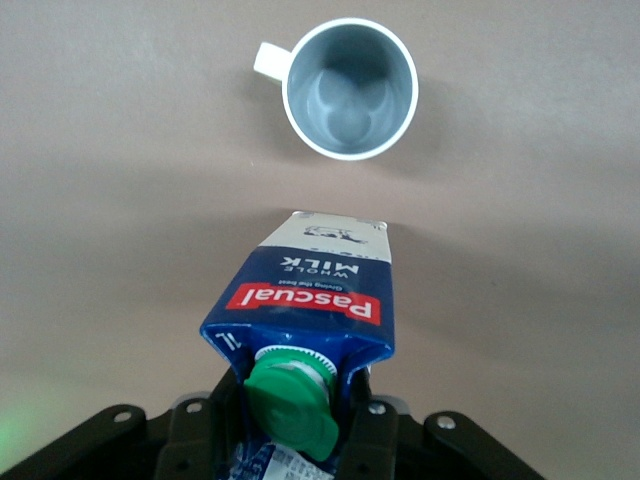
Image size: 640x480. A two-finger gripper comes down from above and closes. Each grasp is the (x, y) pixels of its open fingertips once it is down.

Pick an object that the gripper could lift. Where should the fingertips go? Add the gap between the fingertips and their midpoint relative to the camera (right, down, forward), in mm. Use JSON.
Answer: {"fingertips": [[373, 166], [385, 24]], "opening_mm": 90, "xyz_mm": [38, -98, 258]}

